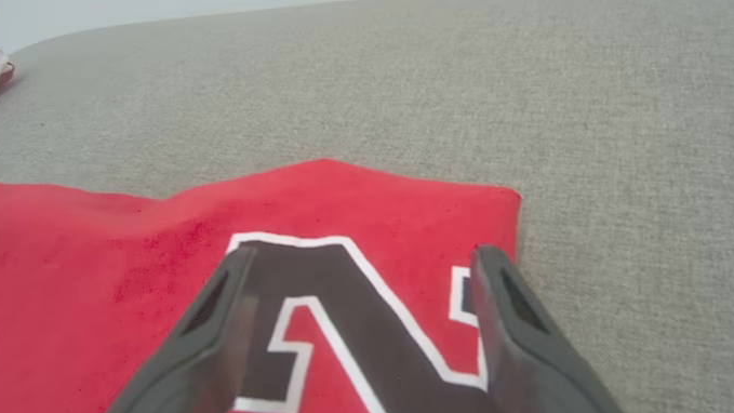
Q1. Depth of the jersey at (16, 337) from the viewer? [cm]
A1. 13.8 centimeters.

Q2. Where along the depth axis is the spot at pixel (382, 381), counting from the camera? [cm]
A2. About 10.6 centimeters from the camera.

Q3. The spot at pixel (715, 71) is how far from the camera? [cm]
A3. It's 19.4 centimeters away.

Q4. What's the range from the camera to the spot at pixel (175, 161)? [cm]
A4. Somewhere near 23.9 centimeters.

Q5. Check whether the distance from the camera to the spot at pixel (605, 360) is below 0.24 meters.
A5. yes

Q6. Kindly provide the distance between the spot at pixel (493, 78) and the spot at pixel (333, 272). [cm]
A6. About 13.9 centimeters apart.

